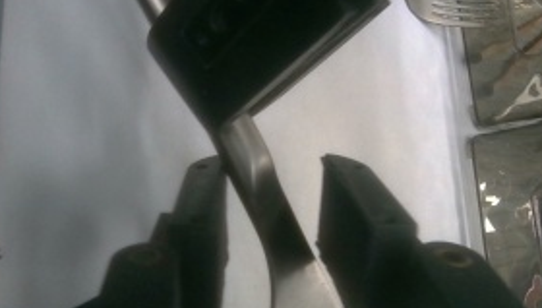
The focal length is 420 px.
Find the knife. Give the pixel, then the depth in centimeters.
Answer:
(283, 258), 8.7 centimeters

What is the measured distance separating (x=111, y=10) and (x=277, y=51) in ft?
0.235

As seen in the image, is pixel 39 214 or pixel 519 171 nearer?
pixel 39 214

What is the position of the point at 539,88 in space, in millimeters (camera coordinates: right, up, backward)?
(148, 36, -245)

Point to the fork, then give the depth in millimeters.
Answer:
[450, 2], 276 millimeters

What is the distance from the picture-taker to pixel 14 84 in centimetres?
9.6

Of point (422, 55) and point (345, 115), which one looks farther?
point (422, 55)

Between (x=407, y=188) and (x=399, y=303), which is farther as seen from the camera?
(x=407, y=188)

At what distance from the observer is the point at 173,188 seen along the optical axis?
0.398 feet

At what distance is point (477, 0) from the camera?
10.67 inches

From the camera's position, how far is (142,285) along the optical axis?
5.9 centimetres

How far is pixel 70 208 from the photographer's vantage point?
10.1cm

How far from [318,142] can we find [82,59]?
94 mm

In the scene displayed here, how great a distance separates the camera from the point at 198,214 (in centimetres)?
7.3

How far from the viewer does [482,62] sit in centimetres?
26.7

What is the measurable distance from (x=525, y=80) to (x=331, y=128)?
5.59 inches

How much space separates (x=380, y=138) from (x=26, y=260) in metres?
0.157

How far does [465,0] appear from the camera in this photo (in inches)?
10.89

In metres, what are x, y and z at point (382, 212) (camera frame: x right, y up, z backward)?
(0.020, -0.010, -0.076)
